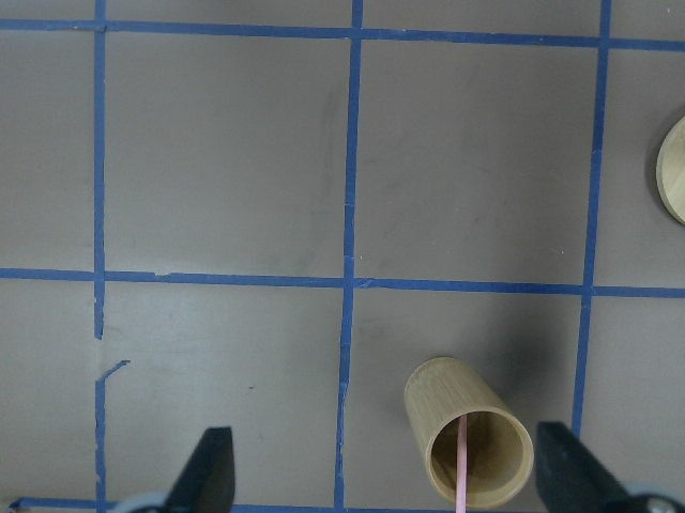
(1) Let me check the distance from the point at [622, 181] to the point at [603, 424]. (Unit: cm) A rough figure will do. Spell it out.
Solution: twenty-five centimetres
(2) How far off is the point at [603, 424] from whoever took this picture? (Unit: cm) A rough figure will do. Spell it out.
Solution: fifty-one centimetres
(3) Now find how far the point at [645, 195] is from the point at [553, 336]. (Unit: cm) A rough figure will do. Spell it out.
Solution: sixteen centimetres
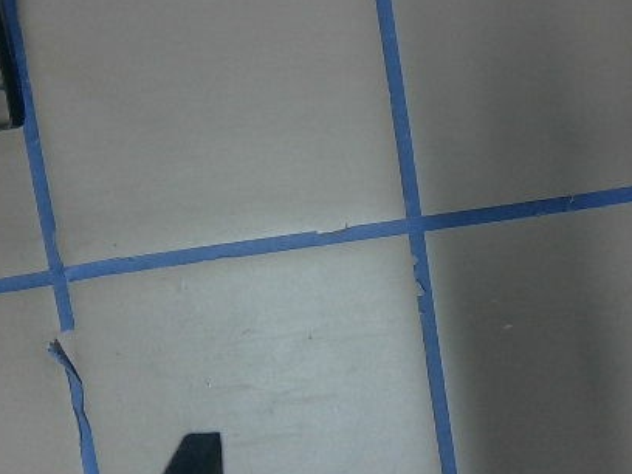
(4) Let me check the distance from the point at [53, 374] to the point at [366, 253]. (Unit: cm) A rough figure will do. Spell it out.
Solution: twenty-two centimetres
(5) How far off is the point at [366, 253] from whoever took this picture? (Unit: cm) A rough figure will do. Spell it out.
Solution: forty-six centimetres
(6) Now find how far the point at [270, 30] is from the point at [448, 332]. (Unit: cm) A rough figure will do. Spell it out.
Solution: twenty-two centimetres
